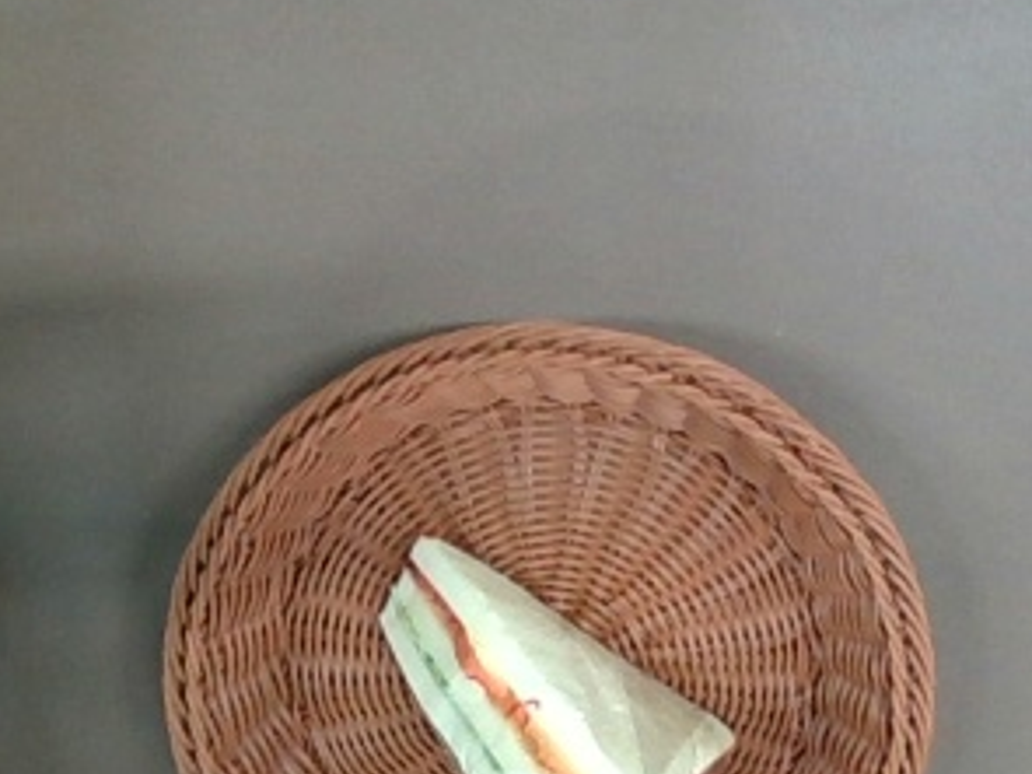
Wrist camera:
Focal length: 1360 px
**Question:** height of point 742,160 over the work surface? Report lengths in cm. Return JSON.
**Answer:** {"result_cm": 0}

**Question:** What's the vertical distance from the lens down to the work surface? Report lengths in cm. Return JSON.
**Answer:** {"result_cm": 53}

